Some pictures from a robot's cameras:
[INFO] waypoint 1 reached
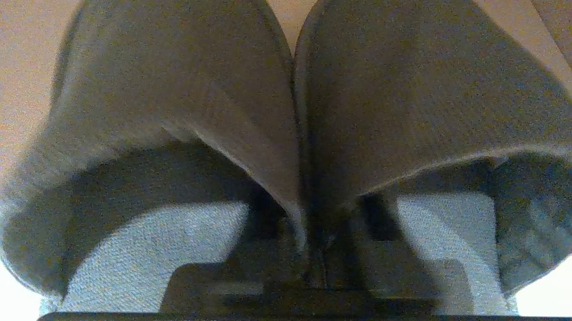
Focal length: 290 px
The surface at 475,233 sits 140 mm from the camera.
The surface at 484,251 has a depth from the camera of 140 mm.
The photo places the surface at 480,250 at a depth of 140 mm.
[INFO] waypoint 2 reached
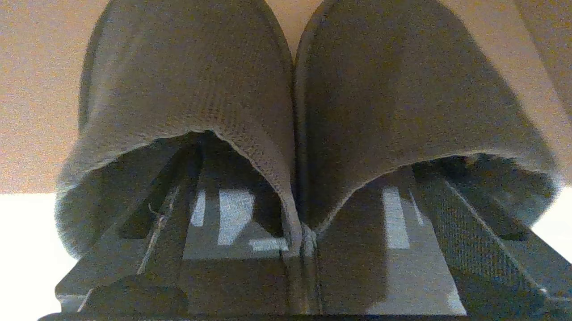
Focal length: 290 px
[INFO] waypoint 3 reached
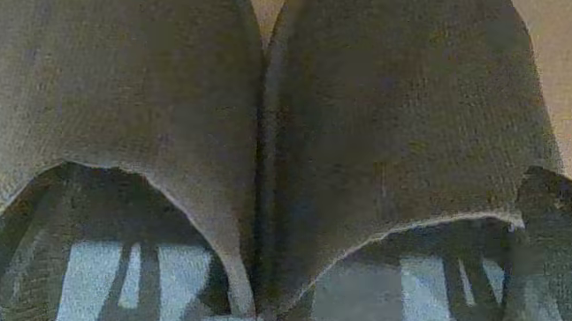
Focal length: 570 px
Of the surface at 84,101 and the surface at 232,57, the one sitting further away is the surface at 232,57.
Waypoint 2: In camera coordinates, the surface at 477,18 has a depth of 208 mm.
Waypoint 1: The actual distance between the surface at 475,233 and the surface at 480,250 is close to 8 mm.
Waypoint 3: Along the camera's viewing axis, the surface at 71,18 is 164 mm out.
